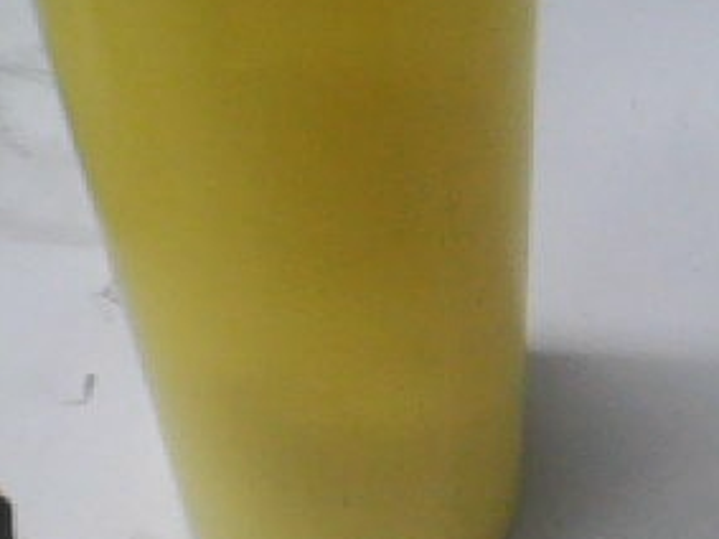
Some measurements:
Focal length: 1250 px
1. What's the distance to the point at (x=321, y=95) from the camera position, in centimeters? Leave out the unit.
13.1
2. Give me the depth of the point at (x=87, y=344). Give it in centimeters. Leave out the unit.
26.5
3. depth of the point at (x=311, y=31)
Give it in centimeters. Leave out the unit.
12.5
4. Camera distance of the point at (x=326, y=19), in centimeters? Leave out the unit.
12.4
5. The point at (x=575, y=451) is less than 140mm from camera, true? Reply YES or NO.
NO.
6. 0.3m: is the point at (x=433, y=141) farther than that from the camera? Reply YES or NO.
NO.
